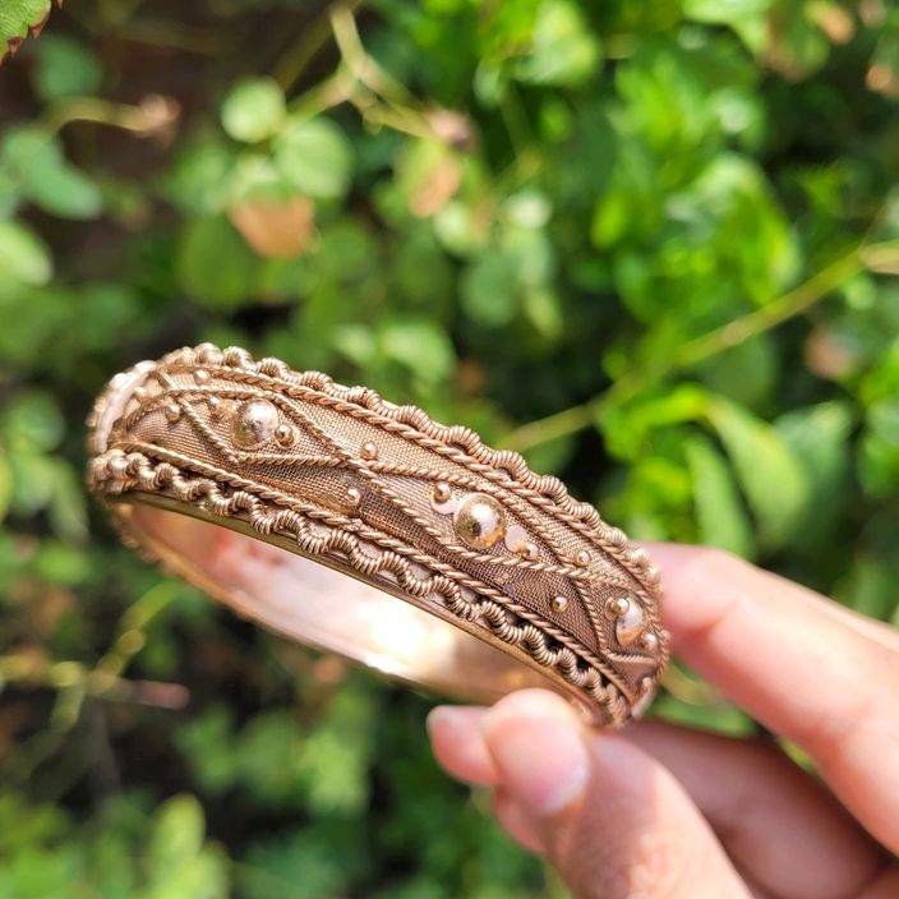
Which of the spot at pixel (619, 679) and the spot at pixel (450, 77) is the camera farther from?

the spot at pixel (450, 77)

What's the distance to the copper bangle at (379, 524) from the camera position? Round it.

5 inches

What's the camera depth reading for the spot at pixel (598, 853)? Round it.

6 inches

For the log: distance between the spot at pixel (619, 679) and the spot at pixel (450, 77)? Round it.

3 inches

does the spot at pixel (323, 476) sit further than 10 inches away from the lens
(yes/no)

no

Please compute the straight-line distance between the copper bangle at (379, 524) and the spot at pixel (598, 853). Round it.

2 inches

